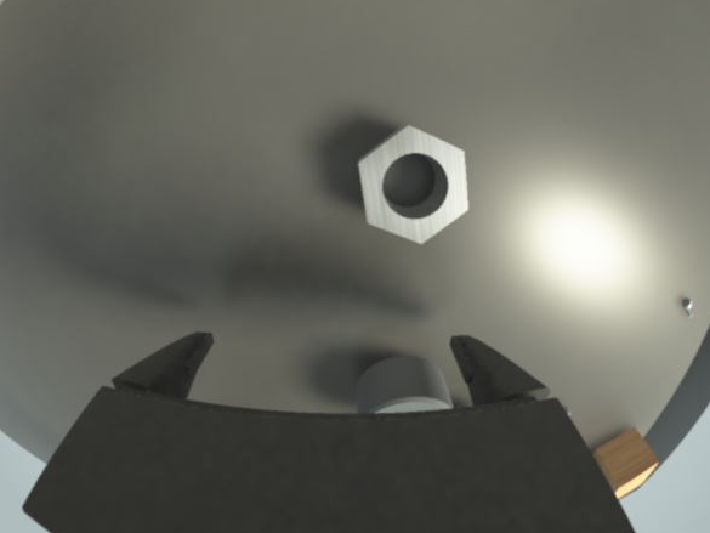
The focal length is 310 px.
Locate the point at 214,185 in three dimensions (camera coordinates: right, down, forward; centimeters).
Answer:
(-5.3, -3.0, 10.6)

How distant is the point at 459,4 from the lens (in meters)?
0.08

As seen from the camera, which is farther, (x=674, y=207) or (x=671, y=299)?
(x=671, y=299)

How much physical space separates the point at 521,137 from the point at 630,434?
301mm

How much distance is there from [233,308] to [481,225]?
0.11 metres

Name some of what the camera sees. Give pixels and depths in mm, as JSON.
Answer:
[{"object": "nut", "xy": [442, 193], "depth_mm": 95}, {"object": "cylinder", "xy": [402, 386], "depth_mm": 117}, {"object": "block", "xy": [625, 461], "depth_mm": 161}]

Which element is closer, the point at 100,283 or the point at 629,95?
the point at 629,95

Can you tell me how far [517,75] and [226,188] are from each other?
0.12 m

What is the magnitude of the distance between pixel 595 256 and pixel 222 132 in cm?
16.8

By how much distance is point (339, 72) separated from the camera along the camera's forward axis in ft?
0.30

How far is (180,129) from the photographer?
0.10 meters

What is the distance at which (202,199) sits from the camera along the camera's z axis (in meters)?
0.11

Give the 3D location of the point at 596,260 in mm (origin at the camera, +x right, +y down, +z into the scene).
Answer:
(115, -2, 116)

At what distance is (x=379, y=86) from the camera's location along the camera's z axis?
0.303ft

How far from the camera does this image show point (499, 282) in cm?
12.1

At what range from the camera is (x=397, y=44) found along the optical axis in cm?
8.6

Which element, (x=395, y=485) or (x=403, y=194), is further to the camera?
(x=403, y=194)

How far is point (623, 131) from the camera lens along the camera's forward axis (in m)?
0.09
